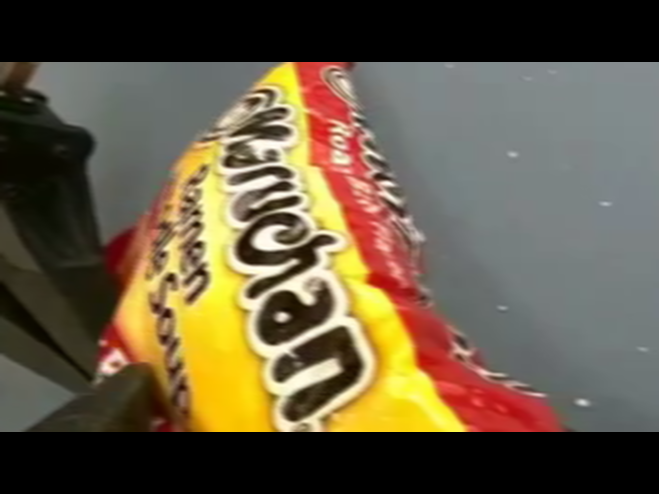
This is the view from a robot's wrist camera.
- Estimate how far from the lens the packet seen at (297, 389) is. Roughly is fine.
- 9cm
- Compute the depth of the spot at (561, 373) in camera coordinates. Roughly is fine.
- 12cm
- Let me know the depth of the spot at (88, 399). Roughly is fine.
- 8cm
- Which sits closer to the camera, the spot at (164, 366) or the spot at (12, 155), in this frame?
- the spot at (164, 366)
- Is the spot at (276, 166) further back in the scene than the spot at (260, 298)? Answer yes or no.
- yes
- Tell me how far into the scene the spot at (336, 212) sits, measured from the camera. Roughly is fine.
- 11cm
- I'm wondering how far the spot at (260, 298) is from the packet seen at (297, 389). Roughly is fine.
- 2cm
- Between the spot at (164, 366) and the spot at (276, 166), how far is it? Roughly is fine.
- 5cm
